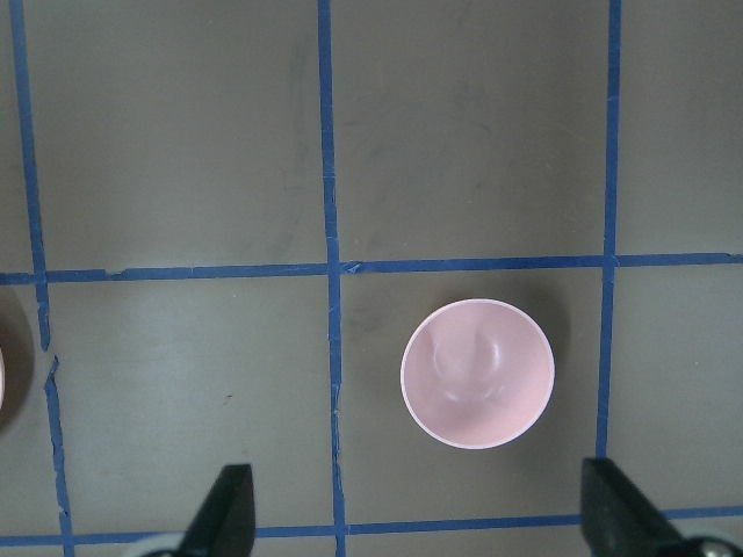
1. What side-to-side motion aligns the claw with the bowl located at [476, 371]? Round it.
Right 7 cm
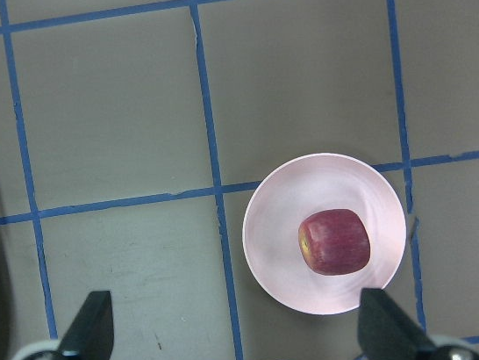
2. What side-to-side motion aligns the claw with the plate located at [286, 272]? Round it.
Right 8 cm
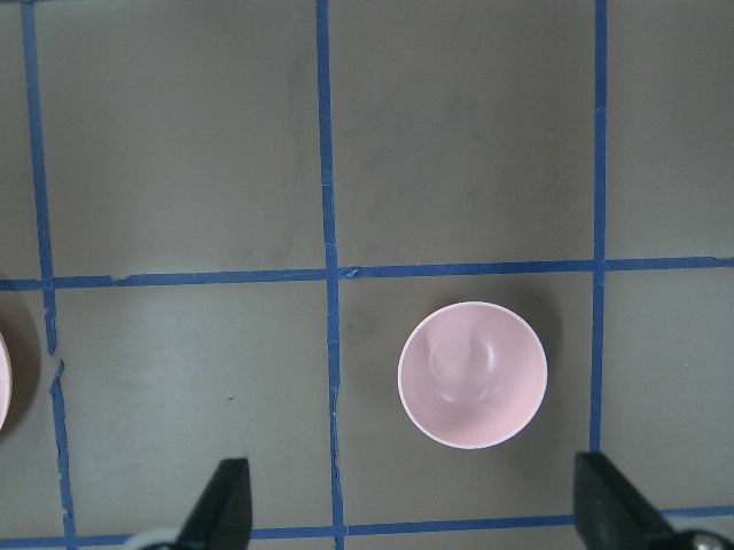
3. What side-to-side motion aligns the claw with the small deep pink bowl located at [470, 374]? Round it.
Right 8 cm
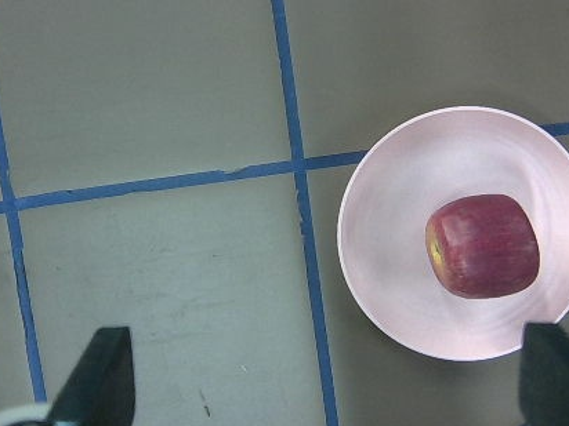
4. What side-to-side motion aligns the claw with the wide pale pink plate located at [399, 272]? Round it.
Right 8 cm
